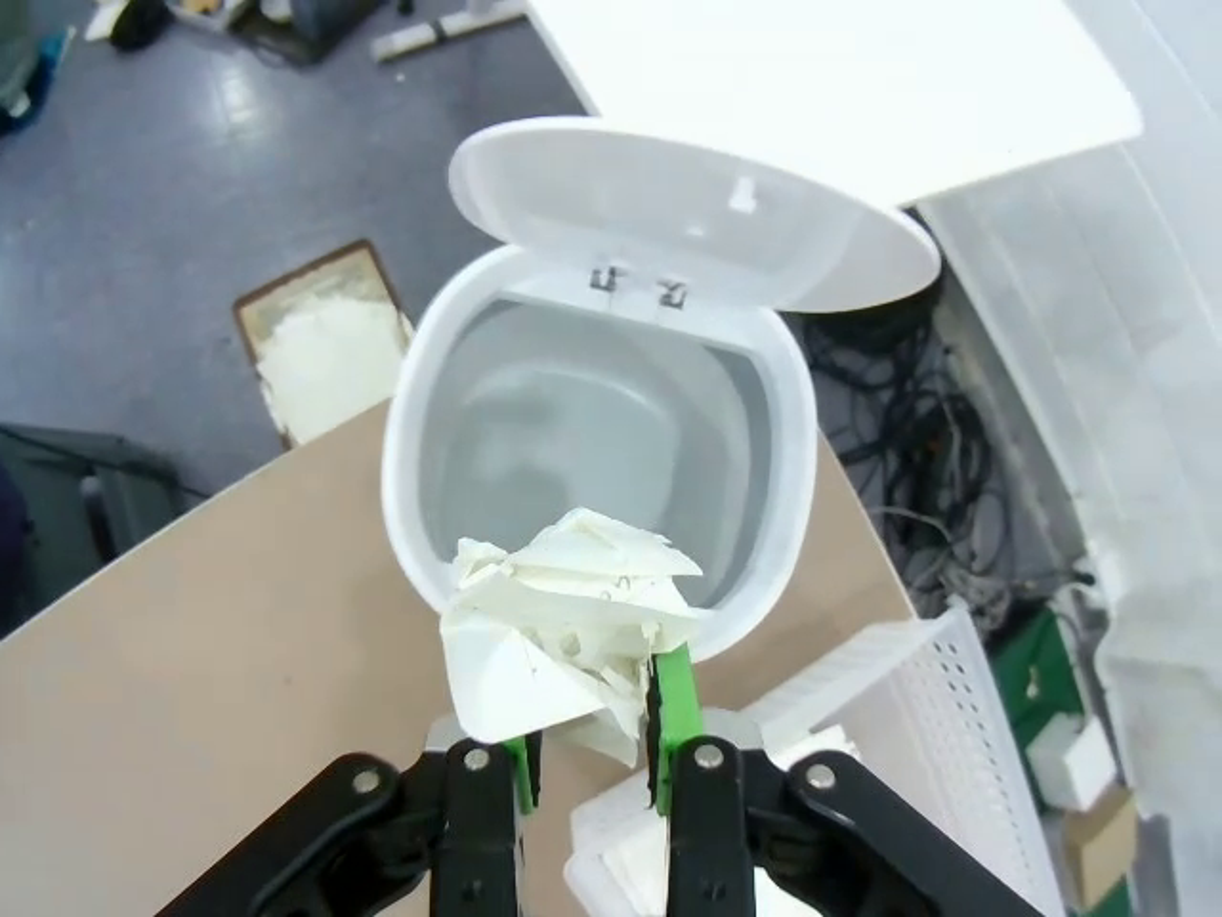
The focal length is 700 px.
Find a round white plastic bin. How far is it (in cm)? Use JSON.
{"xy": [590, 449], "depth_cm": 30.7}
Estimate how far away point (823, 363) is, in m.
1.33
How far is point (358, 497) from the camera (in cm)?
32.1
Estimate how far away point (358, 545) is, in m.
0.32
